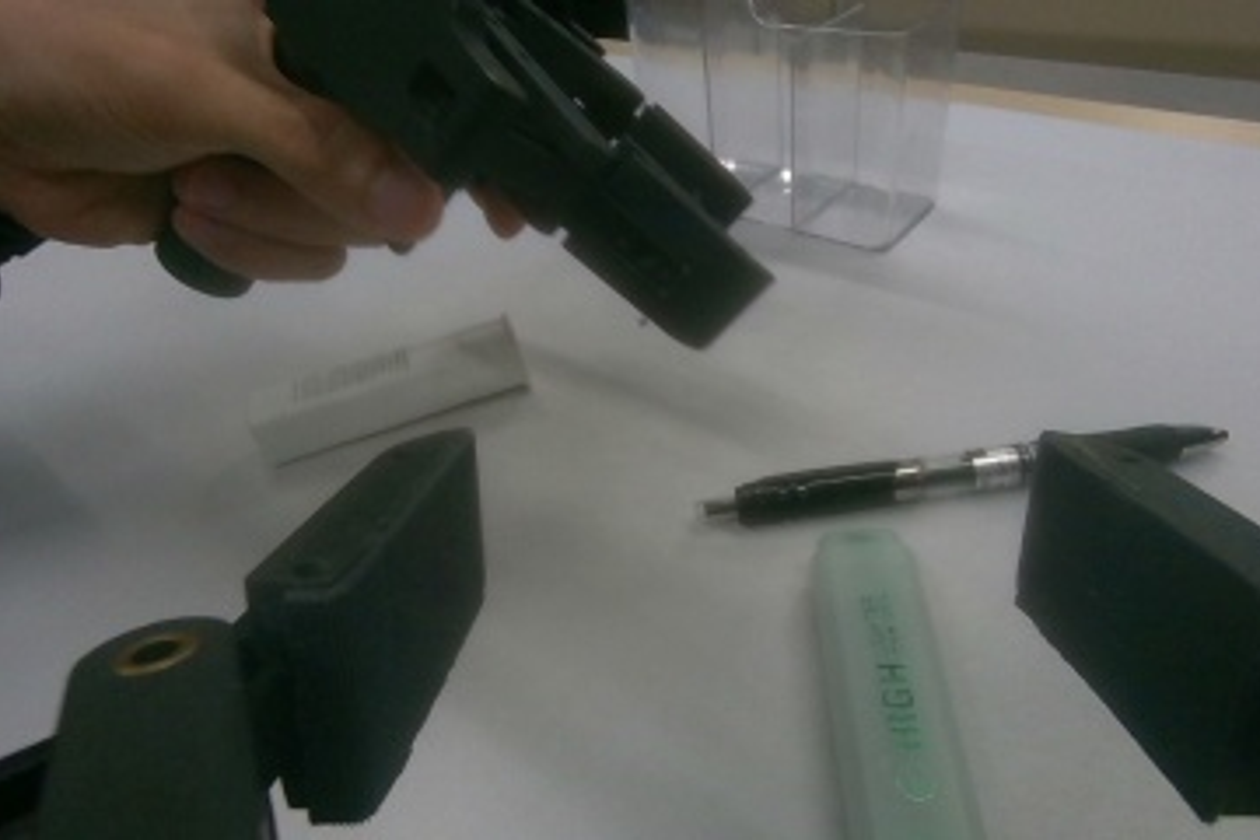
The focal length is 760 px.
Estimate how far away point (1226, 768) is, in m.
0.07
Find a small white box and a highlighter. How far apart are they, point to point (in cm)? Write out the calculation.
Small white box: pixel (386, 383), depth ≈ 24.6 cm
Highlighter: pixel (887, 691), depth ≈ 15.5 cm
Difference across the image ≈ 15.3 cm
Depth difference = 24.6 - 15.5 = 9.1 cm
Straight-line distance = √(difference across the image² + depth difference²) = √(15.3² + 9.1²) = 17.8 cm
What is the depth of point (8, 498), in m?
0.25
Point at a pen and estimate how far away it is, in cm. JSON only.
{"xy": [971, 470], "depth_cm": 21.4}
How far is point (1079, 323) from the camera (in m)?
0.27
